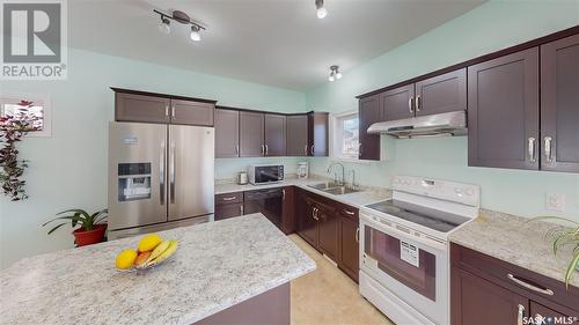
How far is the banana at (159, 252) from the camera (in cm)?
93.1
